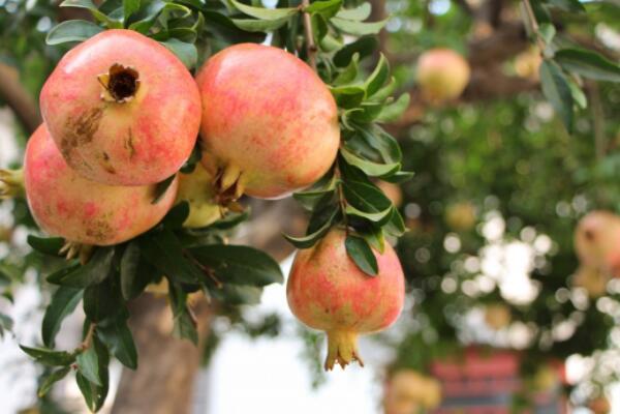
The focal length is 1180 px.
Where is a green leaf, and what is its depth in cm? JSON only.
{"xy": [238, 267], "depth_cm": 72.6}
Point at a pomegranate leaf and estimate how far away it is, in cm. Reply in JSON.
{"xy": [59, 312], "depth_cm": 71.8}
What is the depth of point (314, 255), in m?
0.652
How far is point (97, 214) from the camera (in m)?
0.615
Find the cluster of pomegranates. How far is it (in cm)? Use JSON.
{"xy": [241, 151], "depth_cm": 60.4}
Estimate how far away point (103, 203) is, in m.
0.612
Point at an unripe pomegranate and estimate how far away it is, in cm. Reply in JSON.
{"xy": [121, 109], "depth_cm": 55.9}
